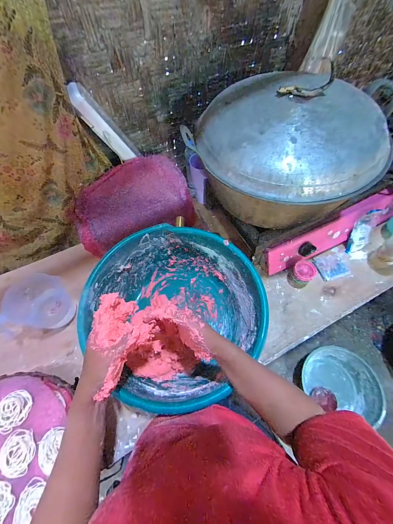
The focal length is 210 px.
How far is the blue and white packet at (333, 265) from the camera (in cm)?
70.4
